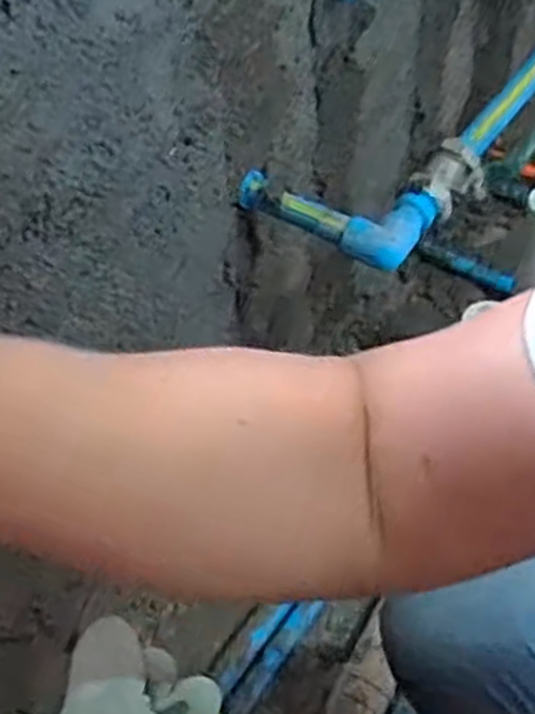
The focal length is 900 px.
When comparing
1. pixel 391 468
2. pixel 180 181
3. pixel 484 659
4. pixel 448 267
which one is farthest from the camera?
pixel 448 267

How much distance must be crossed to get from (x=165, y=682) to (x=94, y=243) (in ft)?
1.039

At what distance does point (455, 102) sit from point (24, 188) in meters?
0.735

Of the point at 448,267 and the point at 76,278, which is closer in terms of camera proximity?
the point at 76,278

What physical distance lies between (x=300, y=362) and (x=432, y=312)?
2.833ft

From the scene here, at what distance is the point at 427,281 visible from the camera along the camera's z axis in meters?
1.179

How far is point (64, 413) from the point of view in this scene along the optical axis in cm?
25.3

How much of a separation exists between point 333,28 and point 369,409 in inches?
21.00

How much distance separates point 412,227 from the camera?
0.718 meters

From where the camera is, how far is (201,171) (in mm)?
696

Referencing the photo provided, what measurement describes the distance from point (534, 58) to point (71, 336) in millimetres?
515

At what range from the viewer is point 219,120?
26.85 inches

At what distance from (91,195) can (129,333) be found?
0.477 ft

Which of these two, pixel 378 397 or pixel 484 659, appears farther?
pixel 484 659

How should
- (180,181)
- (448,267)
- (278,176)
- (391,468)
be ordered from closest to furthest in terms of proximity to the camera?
(391,468) < (180,181) < (278,176) < (448,267)

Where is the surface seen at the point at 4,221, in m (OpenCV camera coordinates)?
(-0.154, -0.080, 0.531)

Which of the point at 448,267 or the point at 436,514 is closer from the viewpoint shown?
the point at 436,514

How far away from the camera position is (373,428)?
0.316 meters

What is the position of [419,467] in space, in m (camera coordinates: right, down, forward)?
(0.052, 0.038, 0.309)

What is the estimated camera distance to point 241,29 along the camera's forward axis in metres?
0.654

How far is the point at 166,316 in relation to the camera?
0.737m

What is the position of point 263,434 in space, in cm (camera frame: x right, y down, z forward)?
(-0.1, 2.5, 29.5)

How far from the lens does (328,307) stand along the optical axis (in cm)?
106.6
